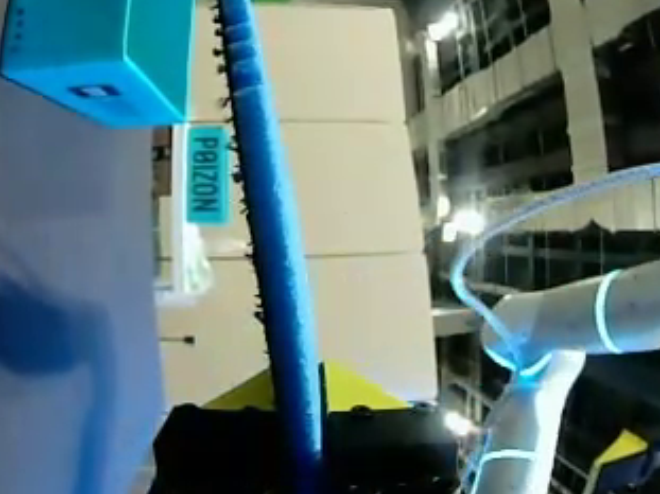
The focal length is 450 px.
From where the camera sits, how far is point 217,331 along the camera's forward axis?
2.16 m

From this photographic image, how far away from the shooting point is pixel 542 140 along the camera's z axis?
5272 millimetres

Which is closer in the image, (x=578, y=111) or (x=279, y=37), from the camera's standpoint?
(x=279, y=37)

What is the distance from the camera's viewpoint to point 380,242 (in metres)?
2.40

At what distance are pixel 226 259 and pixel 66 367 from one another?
1.72m

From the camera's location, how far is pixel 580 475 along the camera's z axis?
4.42 meters

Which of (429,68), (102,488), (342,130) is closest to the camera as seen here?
(102,488)

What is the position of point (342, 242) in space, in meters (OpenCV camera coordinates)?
(0.067, -0.022, 2.373)

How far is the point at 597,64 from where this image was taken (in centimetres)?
410.6

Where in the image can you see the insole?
[266, 204]

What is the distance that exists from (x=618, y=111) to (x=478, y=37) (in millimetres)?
2905

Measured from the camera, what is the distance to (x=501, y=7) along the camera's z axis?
5591 mm

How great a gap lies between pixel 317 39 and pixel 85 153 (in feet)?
7.44

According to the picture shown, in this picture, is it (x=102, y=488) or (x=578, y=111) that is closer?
(x=102, y=488)

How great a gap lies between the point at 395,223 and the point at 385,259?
0.21m

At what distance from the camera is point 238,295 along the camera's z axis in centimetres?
220.4

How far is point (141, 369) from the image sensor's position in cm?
86.0

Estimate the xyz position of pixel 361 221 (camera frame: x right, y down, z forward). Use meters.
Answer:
(0.171, -0.135, 2.409)
